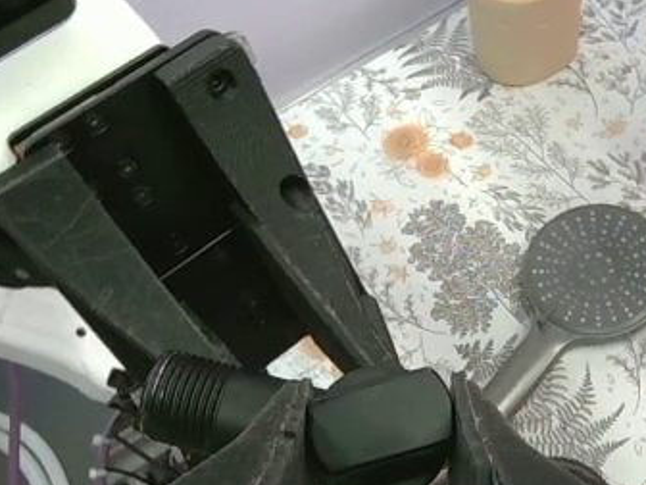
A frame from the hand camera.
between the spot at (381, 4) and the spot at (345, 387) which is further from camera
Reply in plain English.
Measured from the camera, the farther of the spot at (381, 4) and the spot at (345, 387) is the spot at (381, 4).
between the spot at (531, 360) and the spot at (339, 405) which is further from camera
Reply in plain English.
Measured from the camera, the farther of the spot at (531, 360) and the spot at (339, 405) is the spot at (531, 360).
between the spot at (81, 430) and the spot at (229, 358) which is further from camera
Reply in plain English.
Measured from the camera, the farther of the spot at (81, 430) and the spot at (229, 358) is the spot at (81, 430).
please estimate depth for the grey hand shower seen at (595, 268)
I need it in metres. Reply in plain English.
The range from the camera to the grey hand shower seen at (595, 268) is 0.603 m.
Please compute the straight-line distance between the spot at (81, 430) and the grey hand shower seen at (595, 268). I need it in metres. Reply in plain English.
The actual distance between the spot at (81, 430) and the grey hand shower seen at (595, 268) is close to 0.472 m.
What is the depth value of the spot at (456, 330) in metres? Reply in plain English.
The depth of the spot at (456, 330) is 0.641 m.
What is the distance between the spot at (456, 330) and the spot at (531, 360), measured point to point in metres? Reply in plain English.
The direct distance between the spot at (456, 330) and the spot at (531, 360) works out to 0.075 m.
